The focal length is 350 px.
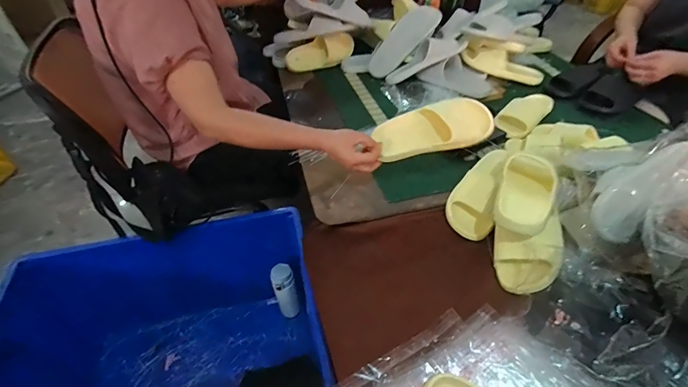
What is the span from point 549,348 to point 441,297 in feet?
0.62

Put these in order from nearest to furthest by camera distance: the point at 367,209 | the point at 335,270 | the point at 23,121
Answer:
the point at 335,270
the point at 367,209
the point at 23,121

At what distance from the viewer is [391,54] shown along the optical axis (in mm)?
1245

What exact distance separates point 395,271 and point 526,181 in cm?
29.9

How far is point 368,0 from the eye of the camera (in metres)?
1.51

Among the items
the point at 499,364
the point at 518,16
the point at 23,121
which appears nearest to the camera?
the point at 499,364

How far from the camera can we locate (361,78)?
1244 mm

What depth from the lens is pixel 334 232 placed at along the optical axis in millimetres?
697

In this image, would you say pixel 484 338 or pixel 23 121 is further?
pixel 23 121

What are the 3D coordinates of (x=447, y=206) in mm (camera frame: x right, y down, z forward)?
(221, 28, 753)

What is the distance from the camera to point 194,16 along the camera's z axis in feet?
2.53

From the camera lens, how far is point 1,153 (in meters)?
1.67

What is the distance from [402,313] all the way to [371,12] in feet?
3.96

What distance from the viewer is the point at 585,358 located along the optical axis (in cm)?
48.1

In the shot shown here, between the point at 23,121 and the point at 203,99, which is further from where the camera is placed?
the point at 23,121

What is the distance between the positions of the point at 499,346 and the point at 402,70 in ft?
2.99

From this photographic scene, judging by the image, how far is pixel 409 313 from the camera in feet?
2.09

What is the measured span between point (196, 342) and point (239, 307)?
0.16 metres

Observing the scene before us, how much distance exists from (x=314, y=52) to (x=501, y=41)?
0.64 metres

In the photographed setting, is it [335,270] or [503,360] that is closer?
[503,360]

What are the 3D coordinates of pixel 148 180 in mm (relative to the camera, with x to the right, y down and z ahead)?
(-496, -32, 891)

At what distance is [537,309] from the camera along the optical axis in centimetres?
59.8

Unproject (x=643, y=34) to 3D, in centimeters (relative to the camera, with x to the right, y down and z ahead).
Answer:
(97.5, -51.9, 114.4)
